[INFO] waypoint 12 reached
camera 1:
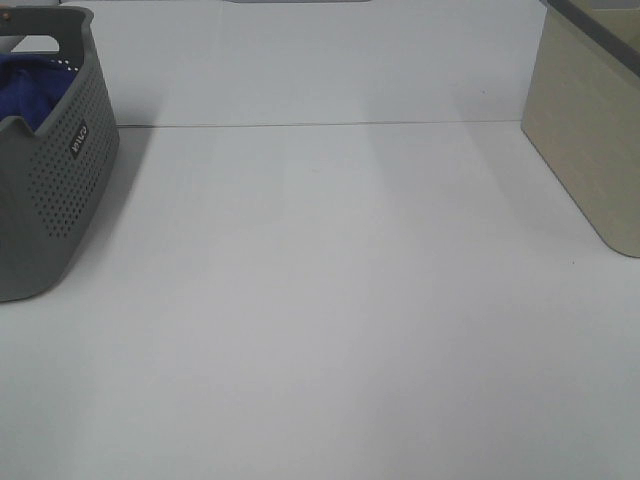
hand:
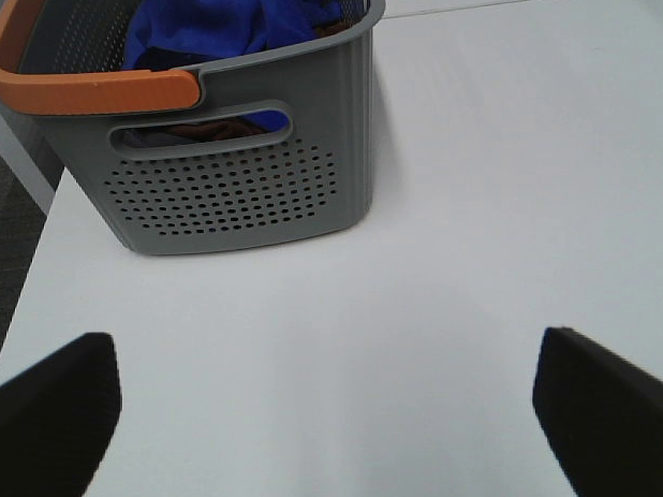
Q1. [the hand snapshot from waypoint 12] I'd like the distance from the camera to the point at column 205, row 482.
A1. About 35.1 cm.

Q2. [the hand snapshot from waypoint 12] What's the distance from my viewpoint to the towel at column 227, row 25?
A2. About 54.4 cm.

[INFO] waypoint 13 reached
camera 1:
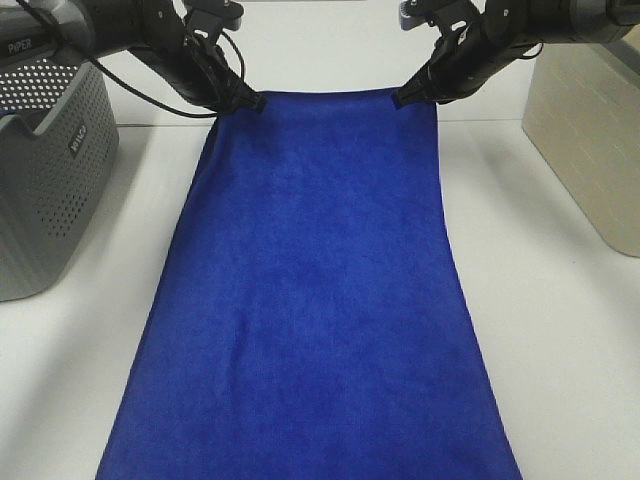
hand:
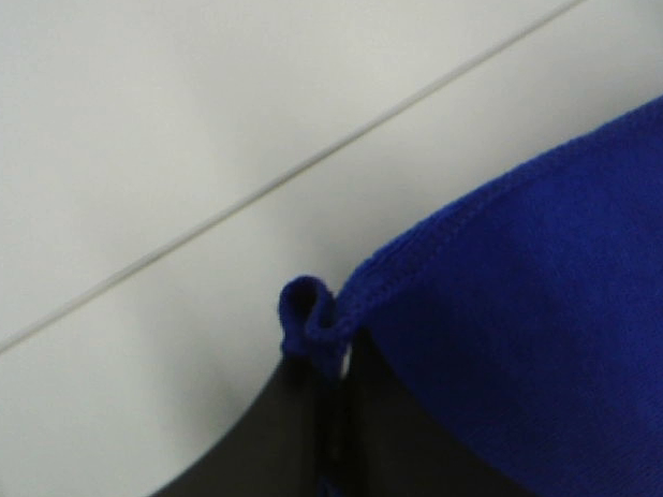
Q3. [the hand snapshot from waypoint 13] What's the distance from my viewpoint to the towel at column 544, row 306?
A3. About 15.6 cm.

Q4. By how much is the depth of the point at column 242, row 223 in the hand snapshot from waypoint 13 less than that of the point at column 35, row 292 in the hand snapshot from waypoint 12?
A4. 22.3 cm.

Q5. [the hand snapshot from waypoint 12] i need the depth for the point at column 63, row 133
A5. About 34.4 cm.

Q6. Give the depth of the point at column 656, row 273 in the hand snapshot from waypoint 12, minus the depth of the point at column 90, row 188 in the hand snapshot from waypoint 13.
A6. 17.1 cm.

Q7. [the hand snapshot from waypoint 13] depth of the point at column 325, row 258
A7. About 22.5 cm.

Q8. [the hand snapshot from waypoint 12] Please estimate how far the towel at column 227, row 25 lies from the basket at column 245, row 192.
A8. About 24.0 cm.

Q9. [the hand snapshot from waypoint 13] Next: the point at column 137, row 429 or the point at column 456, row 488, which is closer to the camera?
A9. The point at column 456, row 488.

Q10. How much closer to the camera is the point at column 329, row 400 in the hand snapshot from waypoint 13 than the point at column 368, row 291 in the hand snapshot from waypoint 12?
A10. 32.6 cm.

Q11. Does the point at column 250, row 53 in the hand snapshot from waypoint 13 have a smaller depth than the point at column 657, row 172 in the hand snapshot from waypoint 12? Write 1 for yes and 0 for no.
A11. 1

